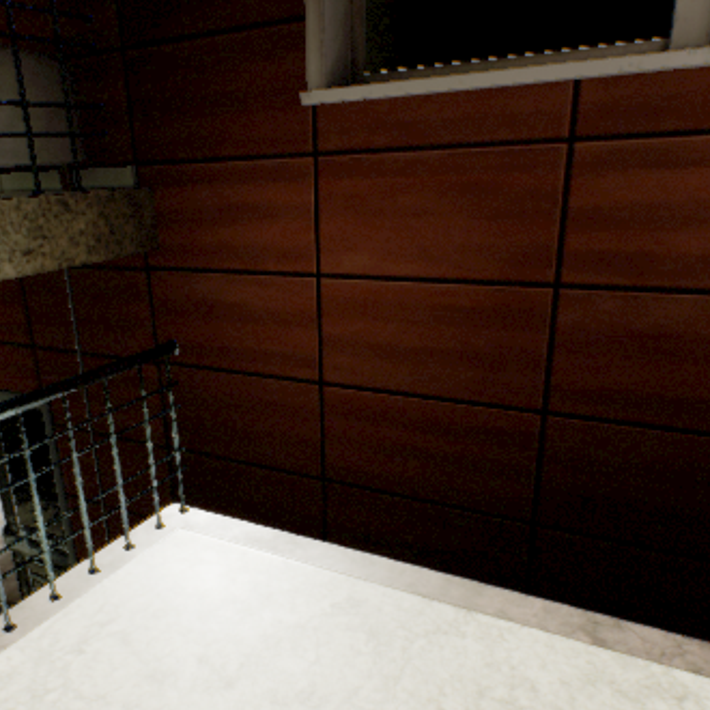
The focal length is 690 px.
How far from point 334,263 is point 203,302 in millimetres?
768

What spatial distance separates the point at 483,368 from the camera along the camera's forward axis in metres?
2.90

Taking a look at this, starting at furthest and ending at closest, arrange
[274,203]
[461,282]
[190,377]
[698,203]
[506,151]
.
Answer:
[190,377] > [274,203] > [461,282] > [506,151] > [698,203]

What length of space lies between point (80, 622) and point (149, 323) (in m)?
1.57

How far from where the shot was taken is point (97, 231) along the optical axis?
308 centimetres

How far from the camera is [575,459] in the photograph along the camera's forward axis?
2.83 meters

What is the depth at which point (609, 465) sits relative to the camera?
2777 mm

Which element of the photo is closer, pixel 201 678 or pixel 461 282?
pixel 201 678

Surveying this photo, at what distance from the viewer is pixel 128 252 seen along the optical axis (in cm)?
326

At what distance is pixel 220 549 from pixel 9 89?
2336 millimetres

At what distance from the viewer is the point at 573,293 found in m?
2.69

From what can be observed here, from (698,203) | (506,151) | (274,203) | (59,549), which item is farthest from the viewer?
(59,549)

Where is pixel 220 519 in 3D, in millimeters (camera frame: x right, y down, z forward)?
(-758, 921, 3689)

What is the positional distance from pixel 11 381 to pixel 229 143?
7.47 feet

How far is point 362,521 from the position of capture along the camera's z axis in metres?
3.34

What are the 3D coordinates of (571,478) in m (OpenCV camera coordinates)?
(0.85, 0.51, 2.85)

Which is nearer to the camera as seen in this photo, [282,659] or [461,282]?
[282,659]

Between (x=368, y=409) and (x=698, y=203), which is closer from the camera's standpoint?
(x=698, y=203)

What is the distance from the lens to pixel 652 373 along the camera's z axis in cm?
264

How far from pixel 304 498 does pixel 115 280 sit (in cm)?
155

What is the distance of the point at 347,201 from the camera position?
2.98 metres

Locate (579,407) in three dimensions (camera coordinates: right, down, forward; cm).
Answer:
(85, 22, 277)

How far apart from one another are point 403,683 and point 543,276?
1607mm
